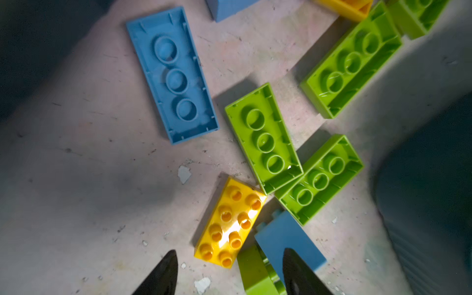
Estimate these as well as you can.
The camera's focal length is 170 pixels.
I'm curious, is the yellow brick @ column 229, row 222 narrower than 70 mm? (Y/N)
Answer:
Y
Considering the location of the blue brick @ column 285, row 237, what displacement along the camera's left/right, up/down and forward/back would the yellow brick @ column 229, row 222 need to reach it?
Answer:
right 41 mm / down 8 mm / back 5 mm
